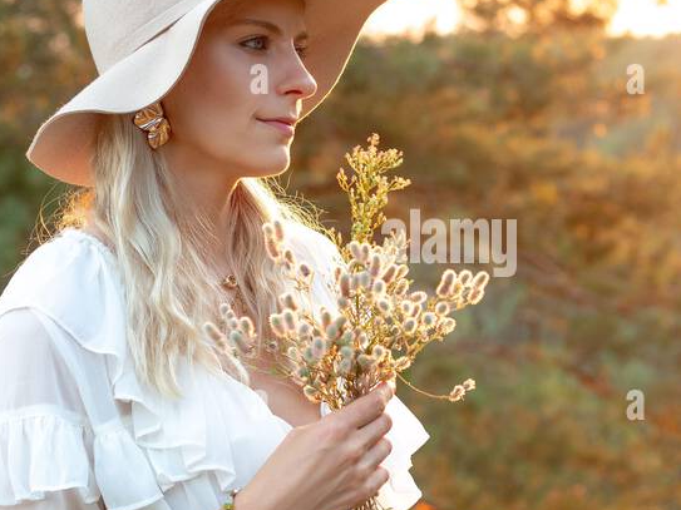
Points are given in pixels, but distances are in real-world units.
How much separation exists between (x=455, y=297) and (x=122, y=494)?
1.61 ft

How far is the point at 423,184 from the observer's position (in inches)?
384

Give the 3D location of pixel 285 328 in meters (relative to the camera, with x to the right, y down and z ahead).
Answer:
(-0.07, 0.09, 1.92)

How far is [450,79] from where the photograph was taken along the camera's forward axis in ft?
31.7

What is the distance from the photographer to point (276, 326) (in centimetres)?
192

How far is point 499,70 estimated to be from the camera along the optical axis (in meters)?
9.75

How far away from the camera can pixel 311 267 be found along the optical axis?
2232 millimetres

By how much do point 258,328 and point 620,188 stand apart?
29.0ft

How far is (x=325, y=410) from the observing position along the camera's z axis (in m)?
2.14

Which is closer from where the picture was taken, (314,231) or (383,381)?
(383,381)

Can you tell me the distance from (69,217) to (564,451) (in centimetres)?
903

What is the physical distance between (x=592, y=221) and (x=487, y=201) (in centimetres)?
106

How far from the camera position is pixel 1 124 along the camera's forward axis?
27.4 feet

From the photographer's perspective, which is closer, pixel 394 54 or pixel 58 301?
pixel 58 301

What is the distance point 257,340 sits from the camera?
206 cm

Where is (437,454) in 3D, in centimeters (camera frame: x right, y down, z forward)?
(65, 133, 1022)

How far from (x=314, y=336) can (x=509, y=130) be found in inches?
346

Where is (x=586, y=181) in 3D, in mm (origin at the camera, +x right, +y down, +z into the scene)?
(1717, -518, 10645)

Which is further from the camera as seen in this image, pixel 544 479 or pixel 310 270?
pixel 544 479

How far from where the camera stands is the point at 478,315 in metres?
11.5

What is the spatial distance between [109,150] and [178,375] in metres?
0.38

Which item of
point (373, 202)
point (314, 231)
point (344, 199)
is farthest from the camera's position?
point (344, 199)

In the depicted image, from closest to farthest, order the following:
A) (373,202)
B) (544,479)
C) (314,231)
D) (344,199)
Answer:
(373,202) < (314,231) < (344,199) < (544,479)
